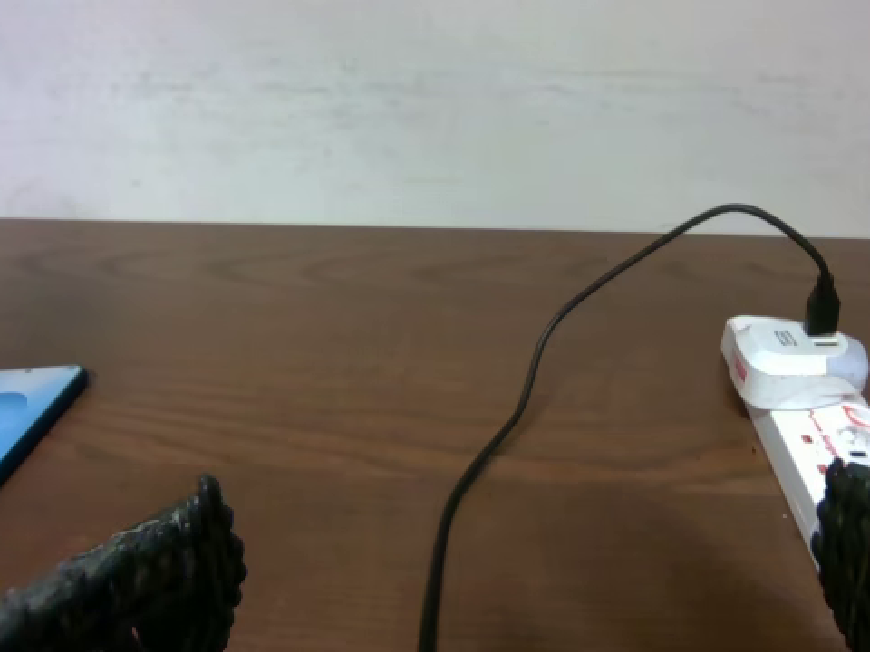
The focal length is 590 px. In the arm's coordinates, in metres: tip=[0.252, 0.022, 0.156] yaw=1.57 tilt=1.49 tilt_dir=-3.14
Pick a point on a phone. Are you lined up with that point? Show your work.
Phone: pixel (2, 410)
Going straight down, the gripper lands: below the image
Offset right in the image: about -0.316 m
Offset up in the image: about 0.217 m
Image right, in the arm's axes = (cos(yaw), sin(yaw)) = (cos(1.57), sin(1.57)) = (0.001, 1.000)
Image up, in the arm's axes = (-sin(yaw), cos(yaw)) = (-1.000, 0.001)
Move = offset right * image right + offset up * image up = -0.316 * (0.001, 1.000) + 0.217 * (-1.000, 0.001) = (-0.217, -0.316) m
Goal = tip + move = (0.252, 0.022) + (-0.217, -0.316) = (0.035, -0.294) m
Length of the move = sqrt((-0.217)^2 + (-0.316)^2) = 0.383 m
Lined up (within 0.02 m)? 0.383 >= 0.02, so no
